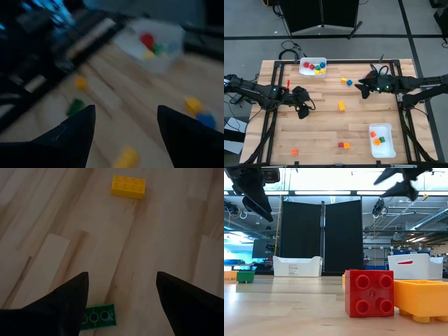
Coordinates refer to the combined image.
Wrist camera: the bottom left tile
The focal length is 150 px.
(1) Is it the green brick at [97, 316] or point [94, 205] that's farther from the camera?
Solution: Point [94, 205].
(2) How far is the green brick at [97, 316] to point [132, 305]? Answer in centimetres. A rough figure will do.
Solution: Roughly 6 centimetres.
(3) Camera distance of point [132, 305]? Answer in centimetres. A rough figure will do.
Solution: Roughly 25 centimetres.
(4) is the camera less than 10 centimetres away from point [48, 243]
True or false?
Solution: False.
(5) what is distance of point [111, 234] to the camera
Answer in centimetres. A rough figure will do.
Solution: Roughly 28 centimetres.
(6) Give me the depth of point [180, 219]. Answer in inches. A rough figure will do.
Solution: Roughly 12 inches.
